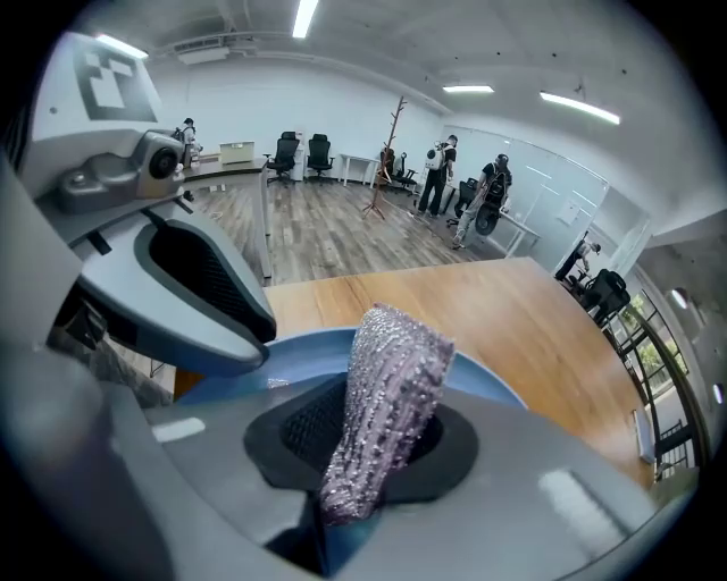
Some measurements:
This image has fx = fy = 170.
[request] Which one's further back, the spot at <401, 244> or the spot at <297, 193>?
[reply] the spot at <297, 193>
[request] Distance, the spot at <416, 220> to the spot at <290, 355>? Use m. A rough figure will do.
[reply] 3.3 m
[request] Compute the depth of the spot at <290, 355> in camera coordinates. Use m. A rough figure will do.
[reply] 0.1 m
